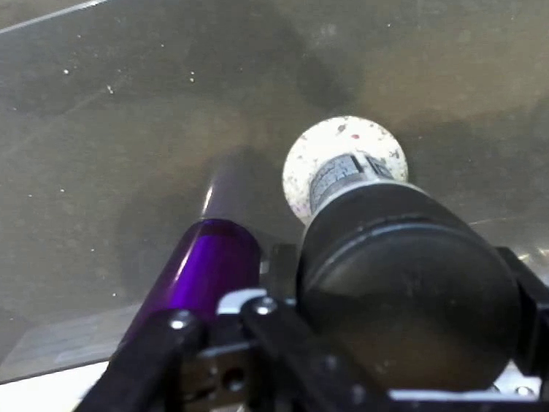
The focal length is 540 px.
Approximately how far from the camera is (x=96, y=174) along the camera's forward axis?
16.22 inches

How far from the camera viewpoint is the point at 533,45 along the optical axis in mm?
347

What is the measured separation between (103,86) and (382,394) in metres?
0.346

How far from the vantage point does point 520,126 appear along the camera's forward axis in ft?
1.214

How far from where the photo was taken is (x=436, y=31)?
1.144ft

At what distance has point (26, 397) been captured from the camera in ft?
1.590

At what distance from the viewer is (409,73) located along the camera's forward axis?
0.362m

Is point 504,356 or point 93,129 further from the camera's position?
point 93,129

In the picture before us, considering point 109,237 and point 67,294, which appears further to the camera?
point 67,294

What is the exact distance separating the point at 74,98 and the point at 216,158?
10.7cm

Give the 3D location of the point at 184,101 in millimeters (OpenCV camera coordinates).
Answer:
(-63, -73, 382)

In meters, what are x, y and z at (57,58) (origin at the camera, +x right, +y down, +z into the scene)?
(-0.149, -0.101, 0.377)

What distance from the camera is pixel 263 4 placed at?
35.1cm

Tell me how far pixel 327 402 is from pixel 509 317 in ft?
0.226

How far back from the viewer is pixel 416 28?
13.75 inches

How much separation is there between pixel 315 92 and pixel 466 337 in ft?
0.876

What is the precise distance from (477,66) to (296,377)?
12.62 inches

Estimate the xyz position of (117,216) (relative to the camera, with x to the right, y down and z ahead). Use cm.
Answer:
(-12.3, 0.9, 42.6)

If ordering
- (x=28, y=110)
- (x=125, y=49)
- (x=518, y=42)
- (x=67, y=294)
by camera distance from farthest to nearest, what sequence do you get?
(x=67, y=294), (x=28, y=110), (x=125, y=49), (x=518, y=42)

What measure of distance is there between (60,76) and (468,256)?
33.7 centimetres

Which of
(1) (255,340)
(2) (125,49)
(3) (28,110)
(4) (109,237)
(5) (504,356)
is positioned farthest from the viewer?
(4) (109,237)

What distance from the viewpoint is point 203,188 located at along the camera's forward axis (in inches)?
16.10

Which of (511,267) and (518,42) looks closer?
(511,267)
